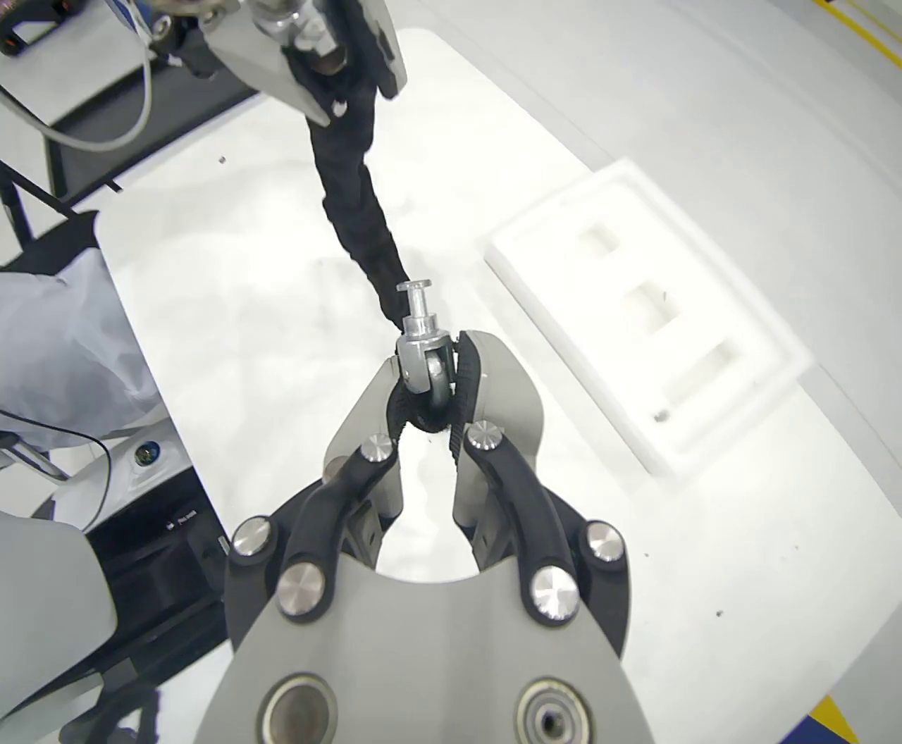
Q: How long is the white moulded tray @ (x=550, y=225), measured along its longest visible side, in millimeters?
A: roughly 321 mm
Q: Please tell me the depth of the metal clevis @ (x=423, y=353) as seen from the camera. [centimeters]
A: roughly 11.3 cm
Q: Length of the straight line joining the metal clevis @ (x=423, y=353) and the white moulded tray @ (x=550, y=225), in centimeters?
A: roughly 33.9 cm
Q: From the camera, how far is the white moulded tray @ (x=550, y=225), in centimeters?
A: roughly 38.6 cm
